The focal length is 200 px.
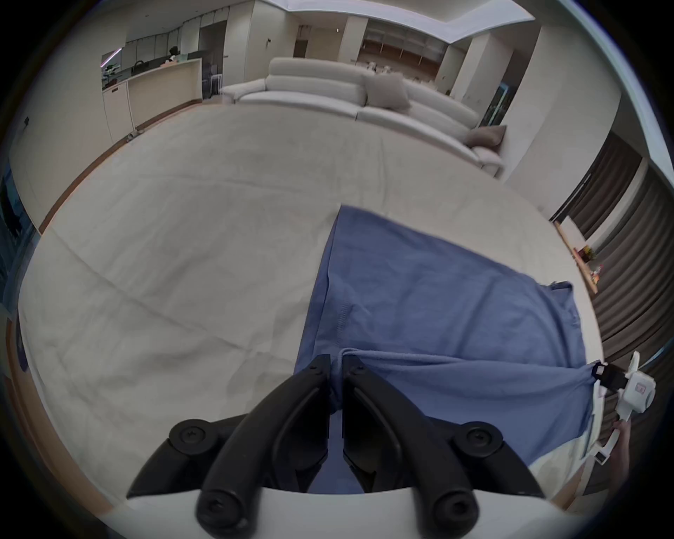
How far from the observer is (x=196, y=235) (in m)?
0.20

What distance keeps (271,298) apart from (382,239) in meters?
0.15

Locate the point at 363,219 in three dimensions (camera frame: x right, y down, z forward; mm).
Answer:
(35, -68, 257)

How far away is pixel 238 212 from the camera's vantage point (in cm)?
22.7

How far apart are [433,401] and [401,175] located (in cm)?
39.3

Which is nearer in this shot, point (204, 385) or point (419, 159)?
point (204, 385)

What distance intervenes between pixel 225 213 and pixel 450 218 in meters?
0.36

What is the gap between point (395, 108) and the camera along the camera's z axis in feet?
4.86

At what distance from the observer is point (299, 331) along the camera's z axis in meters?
0.17

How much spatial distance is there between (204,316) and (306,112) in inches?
30.12

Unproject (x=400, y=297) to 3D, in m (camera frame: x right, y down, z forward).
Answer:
(0.066, 0.028, 0.201)

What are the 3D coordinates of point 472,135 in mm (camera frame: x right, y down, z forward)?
(1256, -1248, 1281)

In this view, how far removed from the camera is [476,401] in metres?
0.14

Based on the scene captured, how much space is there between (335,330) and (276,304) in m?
0.06

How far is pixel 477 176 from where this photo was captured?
56.8 cm

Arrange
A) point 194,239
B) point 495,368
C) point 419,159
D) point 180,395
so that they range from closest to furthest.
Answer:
point 180,395 < point 495,368 < point 194,239 < point 419,159

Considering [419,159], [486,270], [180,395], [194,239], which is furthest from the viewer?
[419,159]

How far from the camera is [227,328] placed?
0.497 feet

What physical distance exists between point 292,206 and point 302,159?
0.14 m

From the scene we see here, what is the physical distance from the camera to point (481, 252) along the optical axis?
286 millimetres

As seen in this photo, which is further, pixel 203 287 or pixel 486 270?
pixel 486 270

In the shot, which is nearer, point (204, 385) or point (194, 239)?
point (204, 385)

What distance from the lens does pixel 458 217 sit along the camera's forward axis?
0.33m
